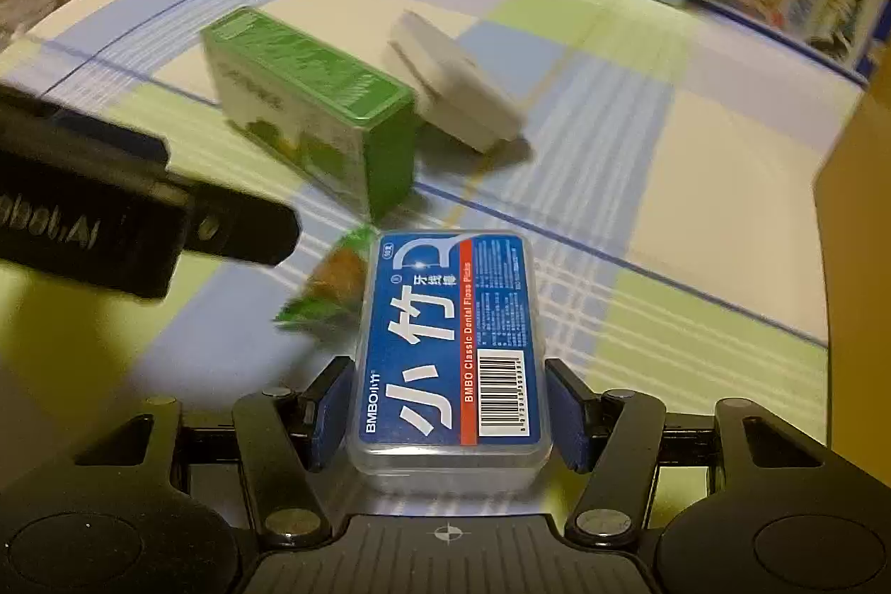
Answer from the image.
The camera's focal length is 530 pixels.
Is the width of the blue label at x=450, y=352 too great for fingers that open to 8cm? Return a boolean.
False

Given the location of the blue label at x=450, y=352, what camera-frame translation (left/right, up/down, forward/back) would bring the snack packet at x=332, y=291 to it?
Right by 4.0cm; down by 1.1cm; back by 4.6cm.

